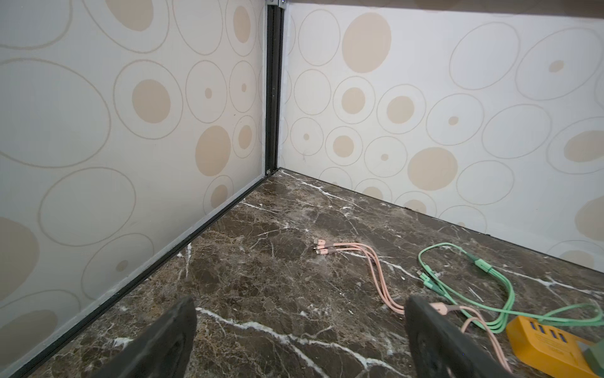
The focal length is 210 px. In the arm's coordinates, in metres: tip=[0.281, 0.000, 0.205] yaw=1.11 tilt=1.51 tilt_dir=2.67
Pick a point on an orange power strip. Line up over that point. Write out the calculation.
Orange power strip: pixel (548, 348)
Where the gripper would land: below the image
Offset right in the image ≈ 0.339 m
Offset up in the image ≈ 0.072 m
Image right, in the arm's axes = (cos(yaw), sin(yaw)) = (cos(1.11), sin(1.11)) = (0.445, 0.896)
Image up, in the arm's axes = (-sin(yaw), cos(yaw)) = (-0.896, 0.445)
Move = offset right × image right + offset up × image up = 0.339 × (0.445, 0.896) + 0.072 × (-0.896, 0.445) = (0.086, 0.336) m
Goal = tip + move = (0.281, 0.000) + (0.086, 0.336) = (0.367, 0.336) m
Distance to move = √(0.086² + 0.336²) = 0.347 m
Already lined up (within 0.02 m)? 0.347 ≥ 0.02, so no
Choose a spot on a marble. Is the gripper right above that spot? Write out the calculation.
Marble: pixel (294, 317)
Where the gripper would land: below the image
Offset right in the image ≈ 0.026 m
Offset up in the image ≈ 0.112 m
Image right, in the arm's axes = (cos(yaw), sin(yaw)) = (cos(1.11), sin(1.11)) = (0.445, 0.896)
Image up, in the arm's axes = (-sin(yaw), cos(yaw)) = (-0.896, 0.445)
Move = offset right × image right + offset up × image up = 0.026 × (0.445, 0.896) + 0.112 × (-0.896, 0.445) = (-0.089, 0.073) m
Goal = tip + move = (0.281, 0.000) + (-0.089, 0.073) = (0.192, 0.073) m
Distance to move = √((-0.089)² + 0.073²) = 0.115 m
Lined up (within 0.02 m)? 0.115 ≥ 0.02, so no
